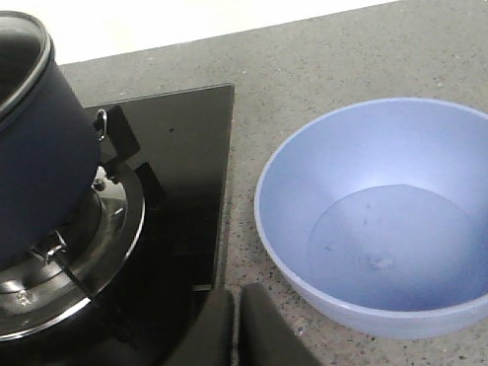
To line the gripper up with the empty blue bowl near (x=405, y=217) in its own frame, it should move 4.5 inches to the right and 2.3 inches down.
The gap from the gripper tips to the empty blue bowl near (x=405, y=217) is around 9.2 inches.
